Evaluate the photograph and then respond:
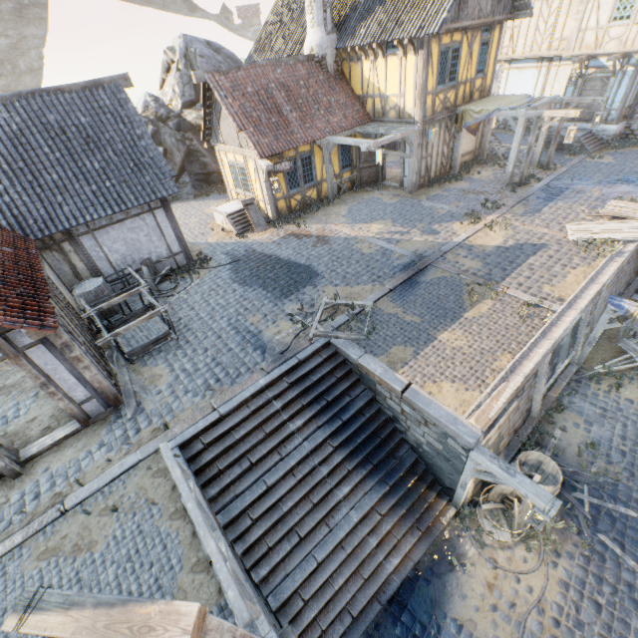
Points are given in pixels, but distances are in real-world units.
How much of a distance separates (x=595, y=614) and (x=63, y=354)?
11938mm

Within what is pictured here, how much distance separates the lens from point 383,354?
8.02 metres

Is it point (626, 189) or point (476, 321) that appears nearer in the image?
point (476, 321)

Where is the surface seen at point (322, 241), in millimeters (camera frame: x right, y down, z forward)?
(142, -3148, 13000)

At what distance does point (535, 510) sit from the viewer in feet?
19.1

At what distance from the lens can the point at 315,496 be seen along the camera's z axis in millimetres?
7195

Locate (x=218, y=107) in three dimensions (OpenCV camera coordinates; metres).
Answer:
(-4.25, -8.99, 13.53)

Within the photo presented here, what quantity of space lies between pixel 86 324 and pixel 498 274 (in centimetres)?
1255

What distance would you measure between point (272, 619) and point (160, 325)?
25.3 feet

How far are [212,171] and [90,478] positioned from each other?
18217 mm

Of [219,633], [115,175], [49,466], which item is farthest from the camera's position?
[115,175]

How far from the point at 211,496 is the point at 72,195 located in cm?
926

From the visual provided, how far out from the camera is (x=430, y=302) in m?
9.32

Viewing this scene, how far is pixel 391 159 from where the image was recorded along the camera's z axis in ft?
66.7

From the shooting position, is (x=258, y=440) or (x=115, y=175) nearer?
(x=258, y=440)

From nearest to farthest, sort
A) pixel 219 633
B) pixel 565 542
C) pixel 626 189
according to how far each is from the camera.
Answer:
1. pixel 219 633
2. pixel 565 542
3. pixel 626 189

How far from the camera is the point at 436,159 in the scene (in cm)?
1570

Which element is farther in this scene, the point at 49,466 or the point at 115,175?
the point at 115,175

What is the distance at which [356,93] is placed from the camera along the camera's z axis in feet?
50.7

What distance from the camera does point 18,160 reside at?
8930mm

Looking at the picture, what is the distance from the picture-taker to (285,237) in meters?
13.7

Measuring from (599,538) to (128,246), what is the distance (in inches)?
615

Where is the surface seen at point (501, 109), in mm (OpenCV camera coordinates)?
(7759, -8901, 13531)
